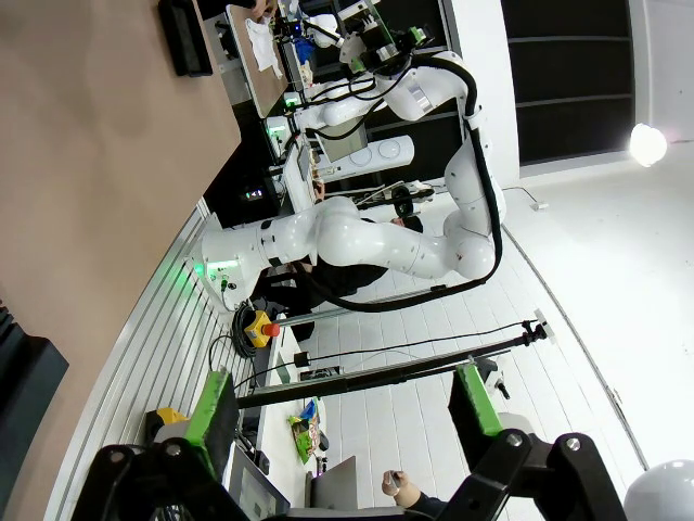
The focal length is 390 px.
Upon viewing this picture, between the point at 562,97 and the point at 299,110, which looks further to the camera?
the point at 562,97

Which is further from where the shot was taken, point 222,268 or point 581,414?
point 581,414

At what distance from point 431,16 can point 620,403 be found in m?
4.27

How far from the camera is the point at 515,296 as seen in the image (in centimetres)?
314.3

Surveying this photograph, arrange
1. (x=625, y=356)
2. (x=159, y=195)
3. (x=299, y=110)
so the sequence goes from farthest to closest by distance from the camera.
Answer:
(x=625, y=356)
(x=299, y=110)
(x=159, y=195)

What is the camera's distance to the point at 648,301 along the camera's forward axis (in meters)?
2.61

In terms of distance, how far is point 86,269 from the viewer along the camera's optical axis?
0.34 meters

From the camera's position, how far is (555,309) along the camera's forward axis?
2.88 m

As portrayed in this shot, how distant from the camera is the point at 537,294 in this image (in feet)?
10.09

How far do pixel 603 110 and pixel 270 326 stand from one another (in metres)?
5.58

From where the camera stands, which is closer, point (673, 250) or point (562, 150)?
point (673, 250)

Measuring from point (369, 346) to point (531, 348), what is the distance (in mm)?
1294

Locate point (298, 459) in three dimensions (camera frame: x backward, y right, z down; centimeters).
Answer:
(-107.6, -14.2, 57.9)

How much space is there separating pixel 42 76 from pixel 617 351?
10.576 ft

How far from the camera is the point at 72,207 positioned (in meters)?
0.33

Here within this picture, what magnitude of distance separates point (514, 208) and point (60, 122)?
459.9 cm

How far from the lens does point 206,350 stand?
84.5 cm

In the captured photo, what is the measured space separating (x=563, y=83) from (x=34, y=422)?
5.61m

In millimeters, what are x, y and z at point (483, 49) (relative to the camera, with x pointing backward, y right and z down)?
(-3793, 1555, -2462)

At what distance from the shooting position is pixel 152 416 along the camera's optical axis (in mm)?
569

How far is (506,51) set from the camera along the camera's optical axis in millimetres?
3799

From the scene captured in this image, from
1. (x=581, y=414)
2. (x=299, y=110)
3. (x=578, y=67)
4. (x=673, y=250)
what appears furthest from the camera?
(x=578, y=67)

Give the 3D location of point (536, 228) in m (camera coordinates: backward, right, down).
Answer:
(-3.836, 2.027, -0.407)
